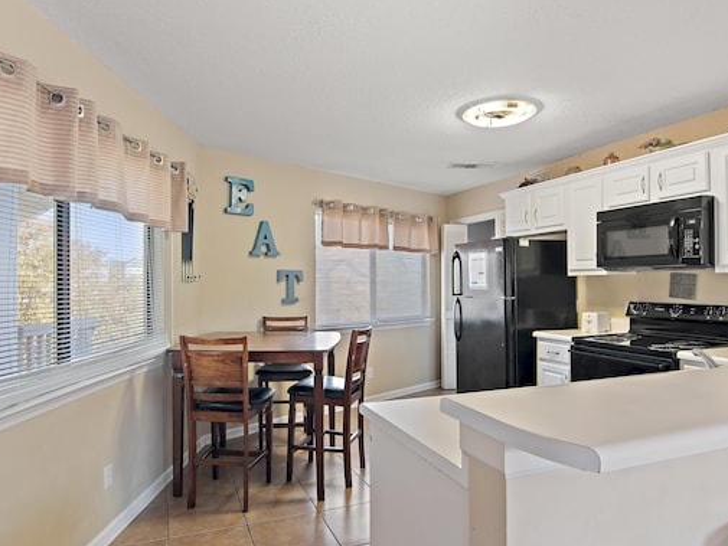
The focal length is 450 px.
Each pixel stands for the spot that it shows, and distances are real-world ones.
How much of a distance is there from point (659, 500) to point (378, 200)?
4.17 meters

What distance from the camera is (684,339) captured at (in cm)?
307

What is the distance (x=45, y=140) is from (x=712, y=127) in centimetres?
377

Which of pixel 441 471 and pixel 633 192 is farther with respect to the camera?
pixel 633 192

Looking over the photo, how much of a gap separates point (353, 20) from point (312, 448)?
2.40 metres

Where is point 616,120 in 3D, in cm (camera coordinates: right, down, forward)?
(171, -104, 312)

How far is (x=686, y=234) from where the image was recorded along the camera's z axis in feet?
9.17

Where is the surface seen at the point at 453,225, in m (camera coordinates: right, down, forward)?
(1.05, -0.56, 5.36)

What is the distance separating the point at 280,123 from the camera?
10.1ft

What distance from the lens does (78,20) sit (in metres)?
1.85

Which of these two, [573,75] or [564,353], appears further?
[564,353]

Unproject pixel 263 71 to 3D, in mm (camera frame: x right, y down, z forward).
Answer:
(-529, -1053, 2332)

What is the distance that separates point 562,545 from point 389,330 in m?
4.12

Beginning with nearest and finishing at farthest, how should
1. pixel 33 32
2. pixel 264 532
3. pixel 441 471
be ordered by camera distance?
pixel 441 471 < pixel 33 32 < pixel 264 532

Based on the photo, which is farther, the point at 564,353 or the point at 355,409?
the point at 355,409

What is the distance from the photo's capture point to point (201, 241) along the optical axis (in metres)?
3.60

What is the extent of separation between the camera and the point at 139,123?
2.59m

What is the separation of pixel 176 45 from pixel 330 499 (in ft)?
8.47

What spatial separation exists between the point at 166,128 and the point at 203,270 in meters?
1.14

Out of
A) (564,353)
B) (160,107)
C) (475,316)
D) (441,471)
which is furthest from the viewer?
(475,316)

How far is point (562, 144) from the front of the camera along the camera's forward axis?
11.9 feet

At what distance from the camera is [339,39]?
2.04 m

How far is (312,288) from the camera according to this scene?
4.29 meters
